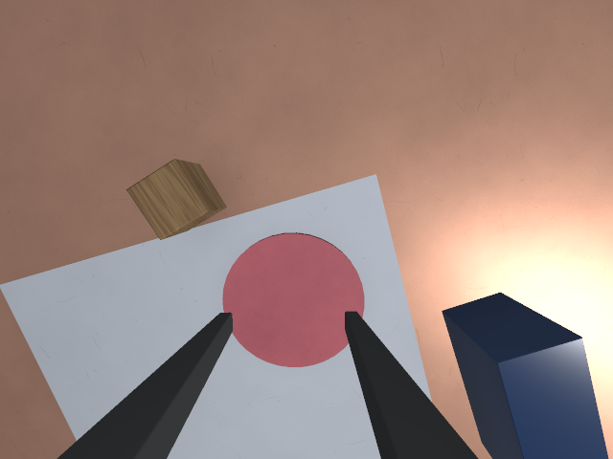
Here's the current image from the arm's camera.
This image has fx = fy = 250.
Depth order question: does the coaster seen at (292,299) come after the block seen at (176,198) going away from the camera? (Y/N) Y
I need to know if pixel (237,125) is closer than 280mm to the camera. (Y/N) Y
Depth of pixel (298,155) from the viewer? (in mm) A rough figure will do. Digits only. 156
